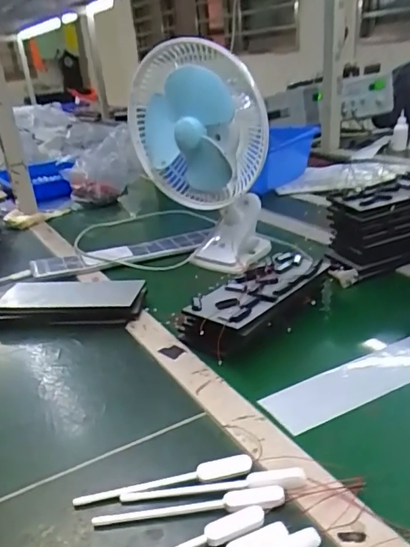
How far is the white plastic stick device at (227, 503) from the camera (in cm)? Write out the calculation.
Edge pixels: (91, 521), (285, 495)
True size ≈ 15.0 cm
Size in pixels = √((285 − 91)² + (521 − 495)²) = 196 px
Focal length ≈ 500 px
Distance = focal length × true size / size in pixels = 500 × 15.0 / 196 = 38.3 cm
